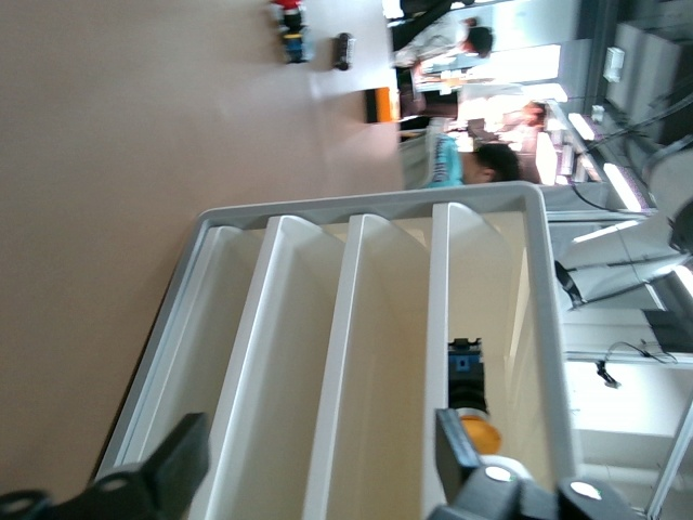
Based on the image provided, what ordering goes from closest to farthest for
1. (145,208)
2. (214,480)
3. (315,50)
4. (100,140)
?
(214,480)
(100,140)
(145,208)
(315,50)

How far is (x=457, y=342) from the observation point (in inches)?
11.72

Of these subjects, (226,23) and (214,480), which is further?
(226,23)

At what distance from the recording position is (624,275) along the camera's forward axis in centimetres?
71.8

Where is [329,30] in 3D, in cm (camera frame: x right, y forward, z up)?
(-3.6, 73.9, 41.4)

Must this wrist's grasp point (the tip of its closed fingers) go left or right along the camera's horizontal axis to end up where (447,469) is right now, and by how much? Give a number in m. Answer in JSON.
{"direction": "right", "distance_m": 0.041}

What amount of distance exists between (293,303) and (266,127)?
0.261 meters

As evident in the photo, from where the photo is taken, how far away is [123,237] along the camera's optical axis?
299mm

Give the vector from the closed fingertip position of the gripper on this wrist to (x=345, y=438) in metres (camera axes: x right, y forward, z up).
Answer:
(0.008, 0.095, -0.045)

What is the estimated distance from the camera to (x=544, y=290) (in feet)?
0.856

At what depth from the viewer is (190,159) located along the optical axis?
369 millimetres

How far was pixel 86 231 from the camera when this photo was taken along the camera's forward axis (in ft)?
0.883

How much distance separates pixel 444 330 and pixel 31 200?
250mm

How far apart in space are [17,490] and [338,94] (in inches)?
28.74

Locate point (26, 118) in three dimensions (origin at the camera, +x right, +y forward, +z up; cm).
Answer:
(-18.2, 23.4, 8.2)

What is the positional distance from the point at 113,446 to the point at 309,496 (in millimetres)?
147

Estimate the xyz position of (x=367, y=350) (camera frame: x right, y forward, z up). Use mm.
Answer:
(13, 321, -65)

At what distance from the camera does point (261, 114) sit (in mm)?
496

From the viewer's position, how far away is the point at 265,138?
508mm

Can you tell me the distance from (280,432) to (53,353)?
0.517 feet

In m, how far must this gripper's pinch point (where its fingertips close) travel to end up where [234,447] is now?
0.125

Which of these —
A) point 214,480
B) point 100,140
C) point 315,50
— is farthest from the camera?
point 315,50

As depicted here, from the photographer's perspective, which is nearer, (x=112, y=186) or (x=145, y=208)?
(x=112, y=186)

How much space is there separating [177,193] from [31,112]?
0.407 ft

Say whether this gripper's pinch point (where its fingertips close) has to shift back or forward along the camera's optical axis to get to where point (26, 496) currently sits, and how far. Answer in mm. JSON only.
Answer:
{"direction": "back", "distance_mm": 65}

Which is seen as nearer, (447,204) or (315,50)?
(447,204)

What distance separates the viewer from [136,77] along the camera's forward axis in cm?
31.1
